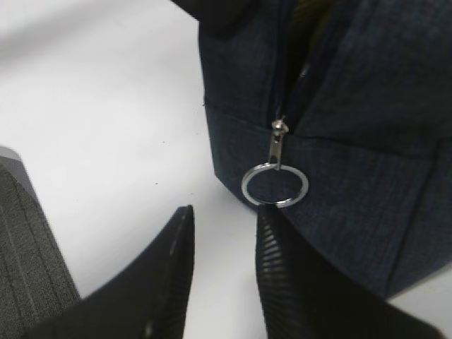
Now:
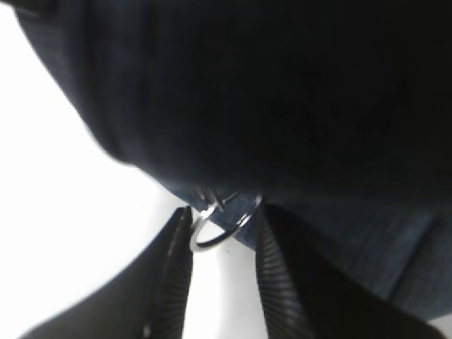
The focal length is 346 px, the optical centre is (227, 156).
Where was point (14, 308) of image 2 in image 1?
[93, 252]
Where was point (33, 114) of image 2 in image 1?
[119, 121]
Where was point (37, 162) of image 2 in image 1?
[120, 154]
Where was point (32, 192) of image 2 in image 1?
[115, 174]
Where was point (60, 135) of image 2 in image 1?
[140, 139]
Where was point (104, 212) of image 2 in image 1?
[172, 194]
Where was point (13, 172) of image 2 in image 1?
[99, 159]
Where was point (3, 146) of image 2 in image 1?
[93, 141]
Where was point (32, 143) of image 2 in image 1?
[117, 141]
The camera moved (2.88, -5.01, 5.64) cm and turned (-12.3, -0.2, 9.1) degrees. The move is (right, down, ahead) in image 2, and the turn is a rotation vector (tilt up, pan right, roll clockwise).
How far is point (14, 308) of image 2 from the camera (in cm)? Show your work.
Same point in image 1: (93, 252)
Lens distortion: small
Without the rotation = (93, 252) rotated by (12.3, 0.2, -9.1) degrees = (110, 194)
Shift in y = 194 − 308 = -114 px
Pixels from centre = 194 − 156 = 38 px
Depth = (focal length × move down − pixels from centre × move ahead) / shift = (346 × (-5.01) − 38 × 5.64) / (-114) = (-1733.46 − 214.32) / (-114) = -1947.78 / (-114) = 17.1 cm
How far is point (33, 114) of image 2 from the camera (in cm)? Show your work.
Same point in image 1: (119, 121)
Lens distortion: small
Without the rotation = (119, 121) rotated by (12.3, 0.2, -9.1) degrees = (106, 62)
Shift in x = 106 − 33 = 73 px
Pixels from centre = 106 − 227 = -121 px
Depth = (focal length × move right − pixels from centre × move ahead) / shift = (346 × 2.88 − (-121) × 5.64) / 73 = (996.48 − (-682.44)) / 73 = 1678.92 / 73 = 23.0 cm
